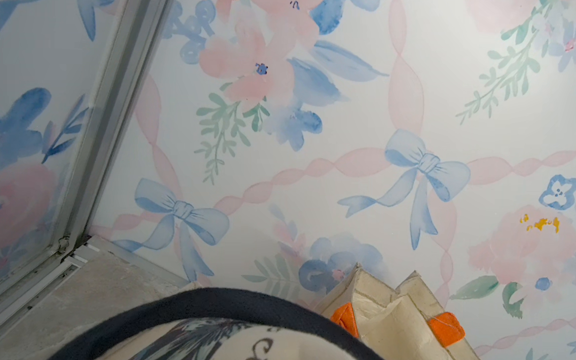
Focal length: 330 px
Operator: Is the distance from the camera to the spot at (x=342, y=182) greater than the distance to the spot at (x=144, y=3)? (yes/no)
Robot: Yes
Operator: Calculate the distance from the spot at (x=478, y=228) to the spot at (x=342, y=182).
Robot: 24.3 cm
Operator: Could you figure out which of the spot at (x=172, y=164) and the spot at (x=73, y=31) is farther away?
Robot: The spot at (x=172, y=164)
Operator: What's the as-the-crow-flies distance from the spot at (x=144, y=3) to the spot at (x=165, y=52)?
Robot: 5.7 cm
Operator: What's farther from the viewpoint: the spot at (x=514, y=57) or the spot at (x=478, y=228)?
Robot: The spot at (x=478, y=228)
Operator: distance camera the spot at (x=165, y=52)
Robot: 48.0 cm
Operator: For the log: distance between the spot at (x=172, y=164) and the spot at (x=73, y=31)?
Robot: 19.0 cm
